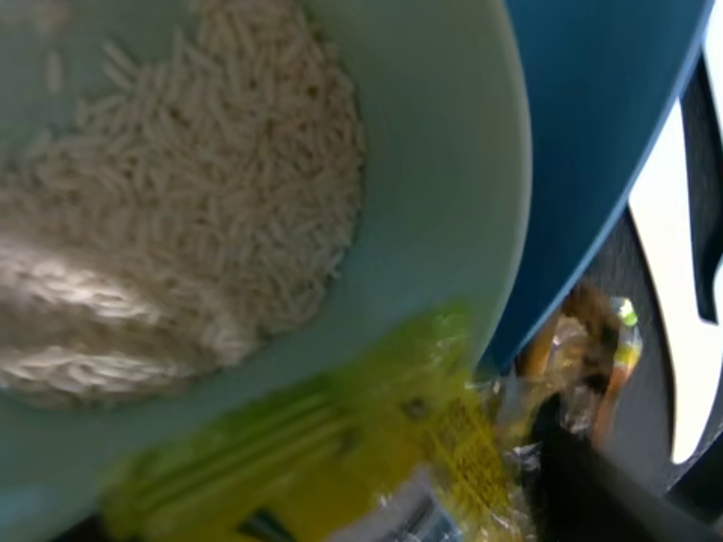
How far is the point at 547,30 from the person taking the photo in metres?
0.08

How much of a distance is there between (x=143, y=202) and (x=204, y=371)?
3.7 centimetres

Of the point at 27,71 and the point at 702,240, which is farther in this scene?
the point at 702,240

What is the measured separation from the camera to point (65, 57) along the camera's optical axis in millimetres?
80

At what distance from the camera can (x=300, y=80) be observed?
9.1 cm

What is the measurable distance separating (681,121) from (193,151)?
0.391 feet

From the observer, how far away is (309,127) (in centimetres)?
9.5

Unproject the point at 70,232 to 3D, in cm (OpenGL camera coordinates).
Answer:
(-5.4, 0.7, -9.3)

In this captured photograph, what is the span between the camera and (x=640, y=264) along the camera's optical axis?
0.14 m

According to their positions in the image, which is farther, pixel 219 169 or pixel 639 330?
pixel 639 330

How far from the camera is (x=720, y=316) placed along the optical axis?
160 millimetres

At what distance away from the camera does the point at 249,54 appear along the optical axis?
0.291ft

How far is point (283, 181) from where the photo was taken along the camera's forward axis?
99mm

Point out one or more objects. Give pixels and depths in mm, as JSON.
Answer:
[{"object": "pale-green bowl", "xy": [457, 179], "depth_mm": 82}]

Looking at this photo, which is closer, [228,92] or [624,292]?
[228,92]

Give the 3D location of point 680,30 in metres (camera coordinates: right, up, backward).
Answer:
(0.046, 0.035, -0.068)

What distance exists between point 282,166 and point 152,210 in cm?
2.6
